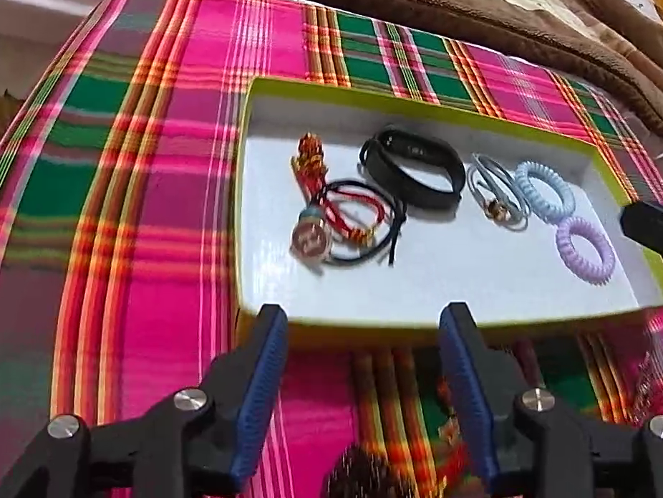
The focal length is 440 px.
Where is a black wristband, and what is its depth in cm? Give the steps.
Pixel: (389, 143)
Edges: (360, 152), (464, 185)
Size in pixels = sqrt((464 - 360)^2 + (185 - 152)^2) = 109 px
True size ≈ 6.9 cm
Distance from the camera = focal length * true size / size in pixels = 440 * 6.9 / 109 = 27.9 cm
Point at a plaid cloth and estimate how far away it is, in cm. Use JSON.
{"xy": [83, 291], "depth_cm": 16.0}
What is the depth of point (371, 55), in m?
0.363
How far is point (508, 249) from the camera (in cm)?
26.1
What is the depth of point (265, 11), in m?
0.357
